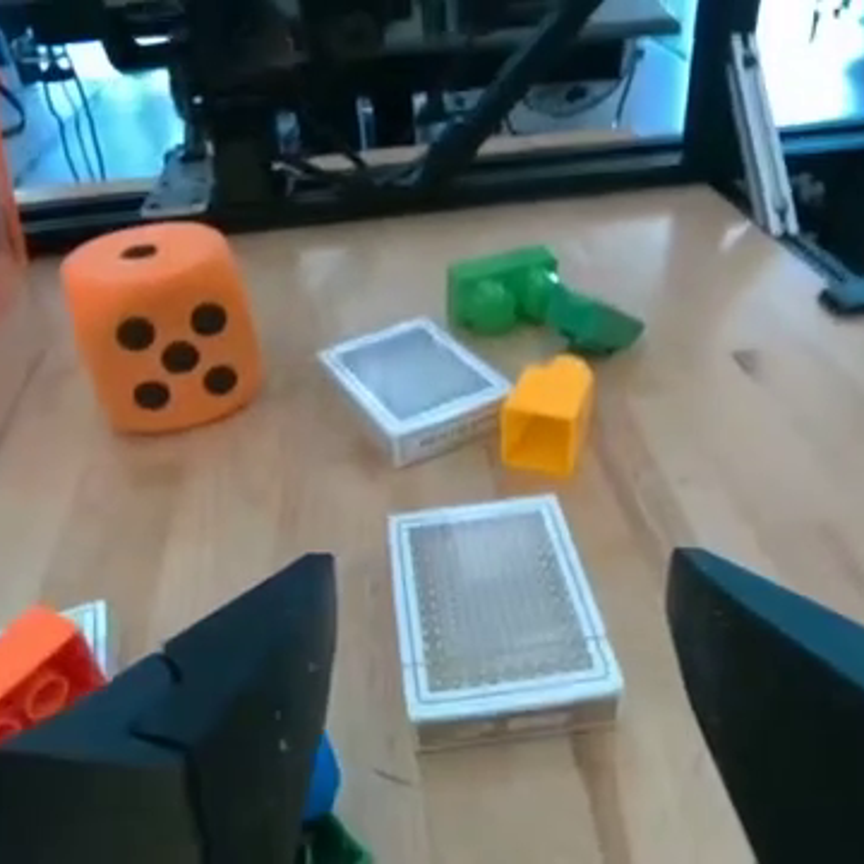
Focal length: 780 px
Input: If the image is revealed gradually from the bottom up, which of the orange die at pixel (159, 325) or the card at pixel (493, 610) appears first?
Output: the card
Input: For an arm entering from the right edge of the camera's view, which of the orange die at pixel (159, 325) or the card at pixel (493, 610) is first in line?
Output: the card
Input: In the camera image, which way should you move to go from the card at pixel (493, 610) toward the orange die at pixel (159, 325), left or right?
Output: left
